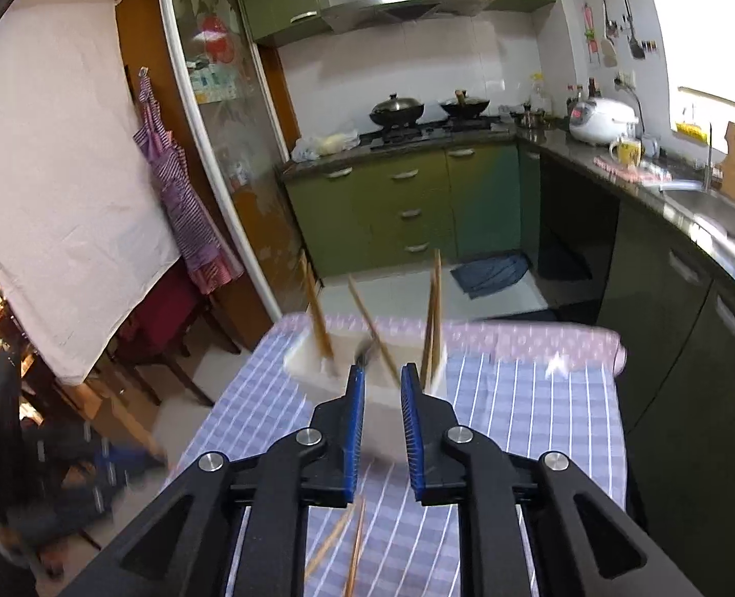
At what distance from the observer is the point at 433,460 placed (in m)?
0.072

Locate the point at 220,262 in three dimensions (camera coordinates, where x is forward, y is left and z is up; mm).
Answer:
(1271, 642, 159)

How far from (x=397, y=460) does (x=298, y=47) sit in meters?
2.244

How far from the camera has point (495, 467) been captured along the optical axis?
6.3 centimetres

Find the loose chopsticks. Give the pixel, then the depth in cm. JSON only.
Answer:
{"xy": [354, 557], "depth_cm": 24.5}

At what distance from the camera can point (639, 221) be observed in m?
0.578

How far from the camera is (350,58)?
1.581m

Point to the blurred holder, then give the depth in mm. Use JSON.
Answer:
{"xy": [325, 366], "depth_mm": 322}

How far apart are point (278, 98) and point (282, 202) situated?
72.2 cm

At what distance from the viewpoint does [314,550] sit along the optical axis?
26.0 cm

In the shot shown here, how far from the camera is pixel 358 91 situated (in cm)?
171.6

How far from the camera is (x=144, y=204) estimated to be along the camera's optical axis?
99.0 centimetres

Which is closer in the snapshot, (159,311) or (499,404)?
(499,404)

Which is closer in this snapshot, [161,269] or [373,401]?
[373,401]

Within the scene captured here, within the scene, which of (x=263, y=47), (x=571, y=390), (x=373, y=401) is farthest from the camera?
(x=263, y=47)

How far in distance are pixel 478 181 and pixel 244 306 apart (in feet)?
4.458

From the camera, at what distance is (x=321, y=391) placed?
271 mm

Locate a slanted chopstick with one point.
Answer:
[375, 335]

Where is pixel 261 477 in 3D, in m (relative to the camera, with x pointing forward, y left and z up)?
(0.064, 0.026, -0.043)

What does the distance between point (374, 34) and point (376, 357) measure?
6.823ft
